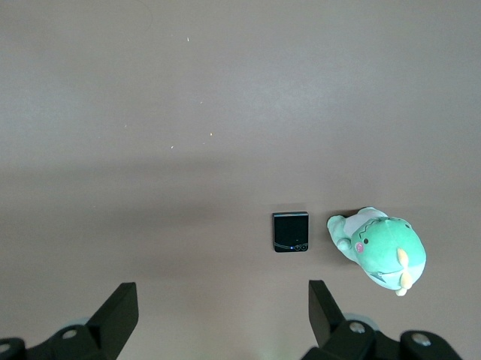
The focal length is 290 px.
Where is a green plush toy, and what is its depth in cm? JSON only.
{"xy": [383, 243], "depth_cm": 42.9}
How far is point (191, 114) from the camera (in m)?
0.559
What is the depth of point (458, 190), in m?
0.584
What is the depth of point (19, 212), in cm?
60.0
